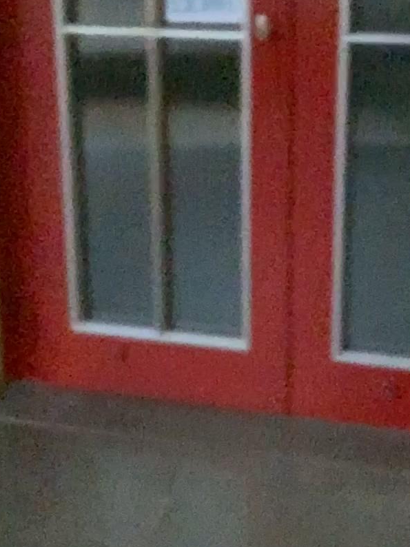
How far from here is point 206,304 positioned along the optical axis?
341 cm

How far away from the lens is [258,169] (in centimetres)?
294

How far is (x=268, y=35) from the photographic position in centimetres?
284

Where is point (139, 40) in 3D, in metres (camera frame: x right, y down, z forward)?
(-0.18, -0.63, 2.98)

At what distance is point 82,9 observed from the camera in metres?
3.03

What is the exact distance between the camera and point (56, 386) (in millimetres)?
3333

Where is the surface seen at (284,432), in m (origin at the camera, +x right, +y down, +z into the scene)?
(0.22, 0.44, 3.08)

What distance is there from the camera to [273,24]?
2.82 meters

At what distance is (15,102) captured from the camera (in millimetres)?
3125

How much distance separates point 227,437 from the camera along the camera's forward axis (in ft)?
10.1

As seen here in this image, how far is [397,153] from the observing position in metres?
2.82
